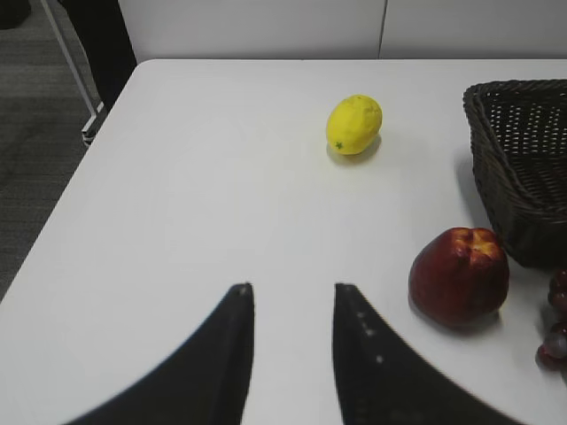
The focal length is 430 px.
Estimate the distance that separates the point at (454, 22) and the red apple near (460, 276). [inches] My estimate is 17.3 in.
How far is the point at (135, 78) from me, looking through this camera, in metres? Roughly 0.652 m.
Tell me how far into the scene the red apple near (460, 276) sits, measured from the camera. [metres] It's roughly 0.317 m from the lens.
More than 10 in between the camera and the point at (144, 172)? yes
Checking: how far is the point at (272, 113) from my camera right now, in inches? 22.5 in or so.
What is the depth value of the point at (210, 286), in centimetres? Its depth is about 40.0 cm.
